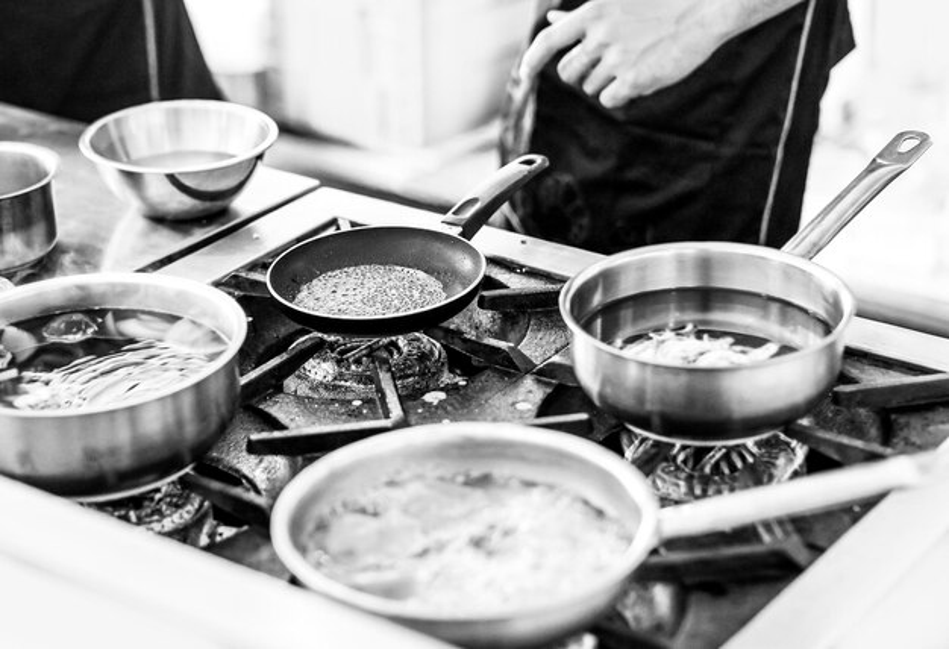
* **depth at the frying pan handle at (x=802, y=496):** 1.26 m
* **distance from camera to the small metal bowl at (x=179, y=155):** 1.97 m
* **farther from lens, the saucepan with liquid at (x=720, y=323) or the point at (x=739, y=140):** the point at (x=739, y=140)
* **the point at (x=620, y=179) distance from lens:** 2.25 m
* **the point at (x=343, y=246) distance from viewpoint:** 1.72 m
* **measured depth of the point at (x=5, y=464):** 1.38 m
